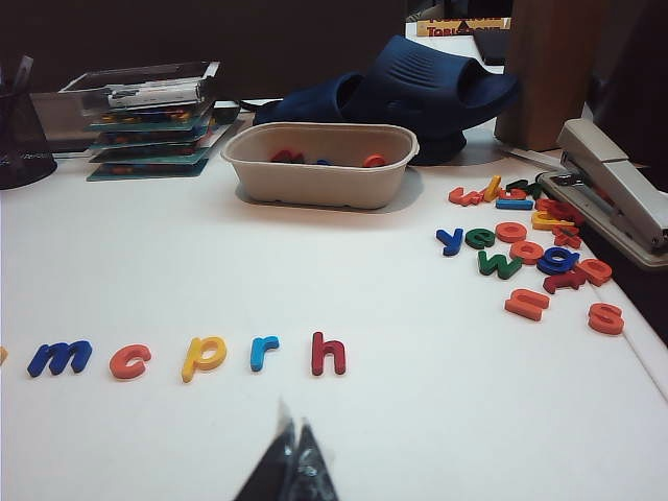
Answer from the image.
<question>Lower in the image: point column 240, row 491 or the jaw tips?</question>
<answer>Point column 240, row 491 is lower in the image.</answer>
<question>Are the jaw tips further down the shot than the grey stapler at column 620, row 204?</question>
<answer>Yes.</answer>
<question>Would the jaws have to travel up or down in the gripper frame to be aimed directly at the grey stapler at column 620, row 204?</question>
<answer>You'd move down.</answer>
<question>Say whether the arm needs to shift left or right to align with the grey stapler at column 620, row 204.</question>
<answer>That's right.</answer>
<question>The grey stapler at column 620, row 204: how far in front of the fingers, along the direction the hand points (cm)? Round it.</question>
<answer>Estimated 28 centimeters.</answer>
